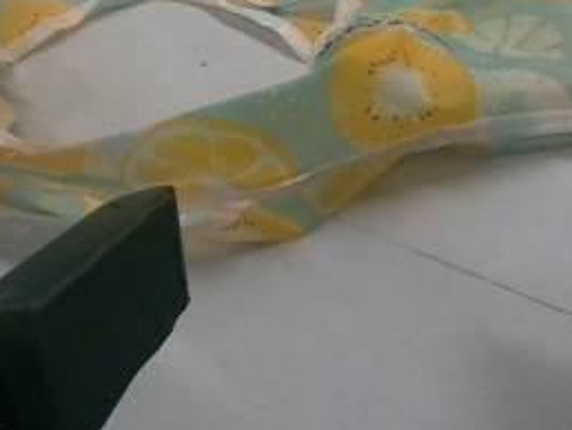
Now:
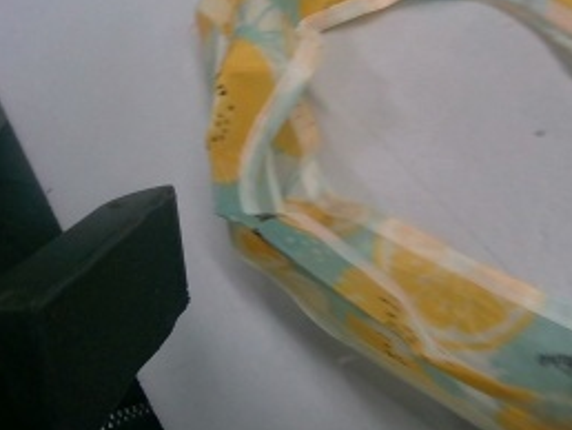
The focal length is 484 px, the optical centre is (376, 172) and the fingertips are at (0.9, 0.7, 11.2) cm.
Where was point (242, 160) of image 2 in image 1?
out of view
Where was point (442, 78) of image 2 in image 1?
[127, 56]
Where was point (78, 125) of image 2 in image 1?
out of view
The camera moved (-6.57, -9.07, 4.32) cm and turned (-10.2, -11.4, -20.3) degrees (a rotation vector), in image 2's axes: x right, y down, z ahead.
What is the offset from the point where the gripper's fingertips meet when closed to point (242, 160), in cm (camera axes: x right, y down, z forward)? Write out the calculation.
Same point in image 1: out of view, so can't triangulate
Estimated depth ≈ 13.8 cm
Right of the camera = (x − centre x) × depth ÷ focal length = (242 − 376) × 13.8 ÷ 484 = -3.8 cm
Down from the camera = (y − centre y) × depth ÷ focal length = (160 − 172) × 13.8 ÷ 484 = -0.3 cm
Offset = (right, down, depth) − fingertips = (-3.8, -0.3, 13.8) − (0.9, 0.7, 11.2) = (-4.7, -1.0, 2.6) cm
Would closing now pinch that exact spot? no
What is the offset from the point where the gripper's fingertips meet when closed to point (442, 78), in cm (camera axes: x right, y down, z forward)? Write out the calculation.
Same point in image 1: (127, 56)
Lens distortion: small
With the camera's turn undone = (127, 56) rotated by (10.2, 11.4, 20.3) degrees = (293, -92)
Parallax in y = -92 − 78 = -170 px
Pixels from centre = -92 − 172 = -264 px
Depth = (focal length × move down − pixels from centre × move ahead) ÷ parallax = (484 × (-9.07) − (-264) × 4.32) ÷ (-170) = (-4389.88 − (-1140.48)) ÷ (-170) = -3249.4 ÷ (-170) = 19.1 cm
Right of the camera = (x − centre x) × depth ÷ focal length = (442 − 376) × 19.1 ÷ 484 = 2.6 cm
Down from the camera = (y − centre y) × depth ÷ focal length = (78 − 172) × 19.1 ÷ 484 = -3.7 cm
Offset = (right, down, depth) − fingertips = (2.6, -3.7, 19.1) − (0.9, 0.7, 11.2) = (1.7, -4.4, 7.9) cm
Would closing now pinch that exact spot? no
